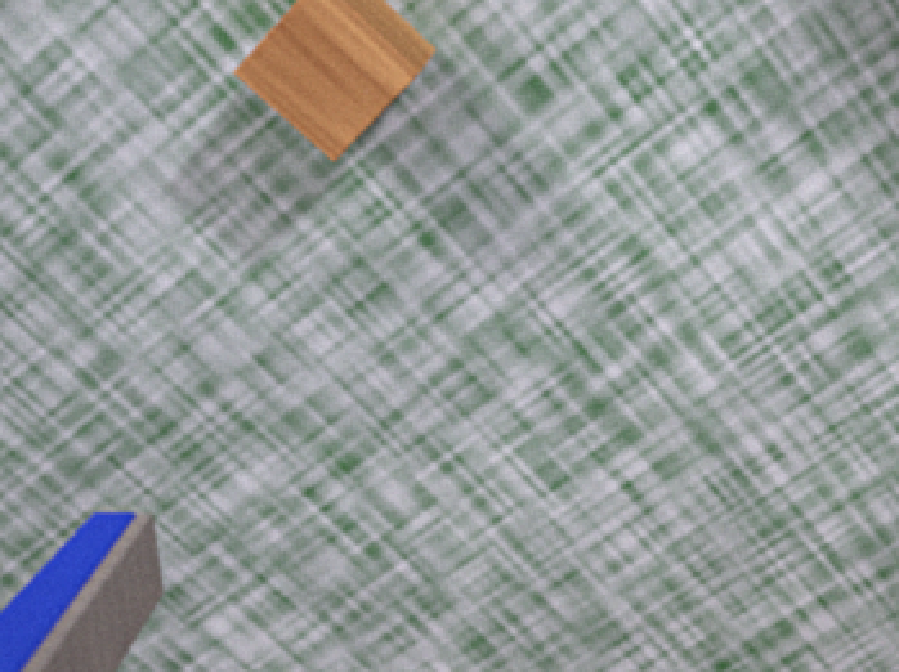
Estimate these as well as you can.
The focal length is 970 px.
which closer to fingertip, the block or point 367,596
the block
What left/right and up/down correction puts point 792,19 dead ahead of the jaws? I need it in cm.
8.2 cm right, then 3.6 cm up
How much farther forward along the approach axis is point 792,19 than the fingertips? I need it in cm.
26.4 cm
